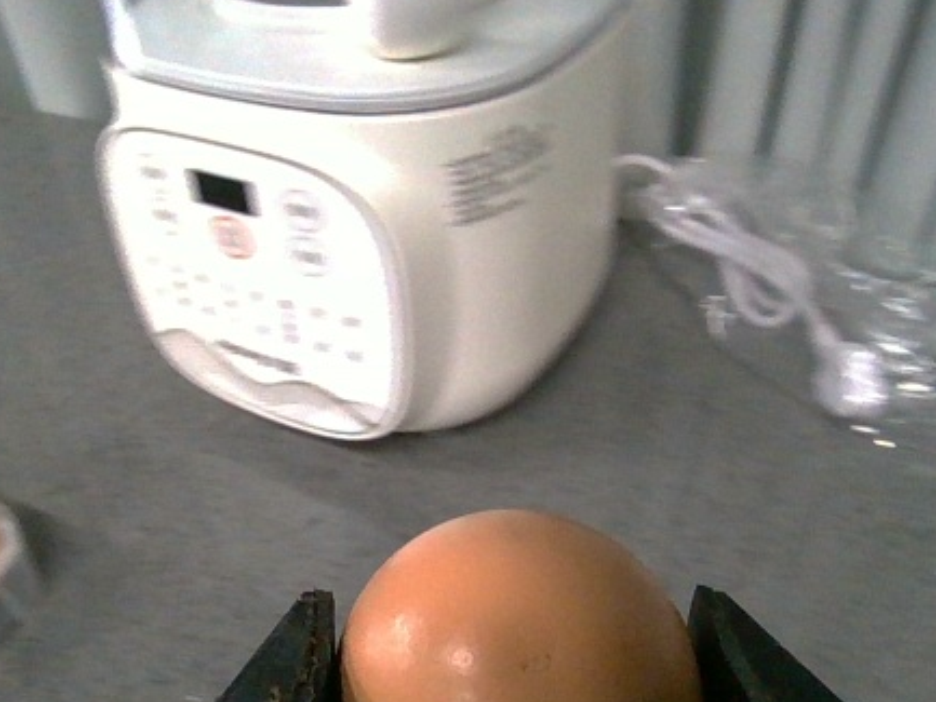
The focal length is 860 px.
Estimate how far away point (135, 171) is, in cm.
34.8
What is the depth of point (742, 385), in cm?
43.6
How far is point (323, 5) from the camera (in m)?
0.339
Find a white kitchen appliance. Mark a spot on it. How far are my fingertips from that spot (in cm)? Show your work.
Where the fingertips would meet: pixel (490, 623), depth ≈ 10.0 cm
White kitchen appliance: pixel (357, 147), depth ≈ 29.9 cm
Forward = object depth − fingertip depth = 29.9 − 10.0 = 19.9 cm
Right of the fingertips ≈ -3.1 cm
Down from the fingertips ≈ -12.1 cm
Distance = √(forward² + right² + down²) = √(19.9² + (-3.1)² + (-12.1)²) = 23.5 cm
